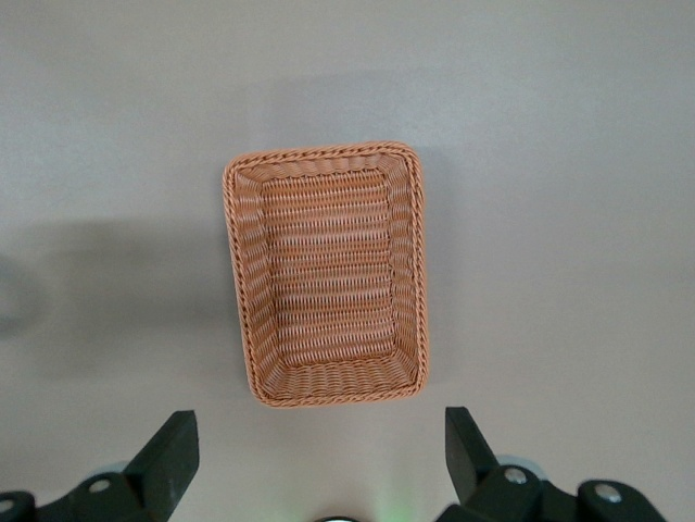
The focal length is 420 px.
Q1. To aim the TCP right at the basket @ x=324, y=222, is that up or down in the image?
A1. Up.

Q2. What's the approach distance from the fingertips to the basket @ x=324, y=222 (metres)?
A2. 0.424 meters.

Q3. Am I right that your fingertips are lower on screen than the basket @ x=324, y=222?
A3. Yes.

